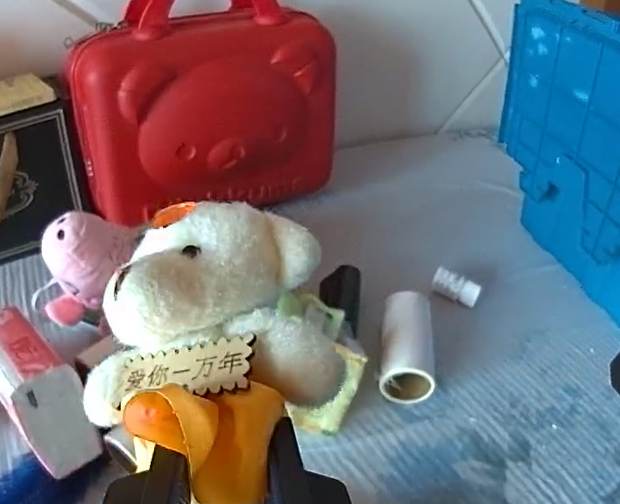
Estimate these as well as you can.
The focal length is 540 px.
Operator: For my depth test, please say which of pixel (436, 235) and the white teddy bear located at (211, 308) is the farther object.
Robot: It's pixel (436, 235).
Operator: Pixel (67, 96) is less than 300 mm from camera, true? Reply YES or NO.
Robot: NO
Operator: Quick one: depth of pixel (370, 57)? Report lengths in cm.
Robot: I'd estimate 80.0 cm.
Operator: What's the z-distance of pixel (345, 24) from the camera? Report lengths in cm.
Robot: Around 74.7 cm.
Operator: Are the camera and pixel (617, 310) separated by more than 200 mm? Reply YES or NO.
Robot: YES
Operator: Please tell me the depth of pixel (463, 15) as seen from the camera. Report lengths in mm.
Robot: Its depth is about 831 mm.
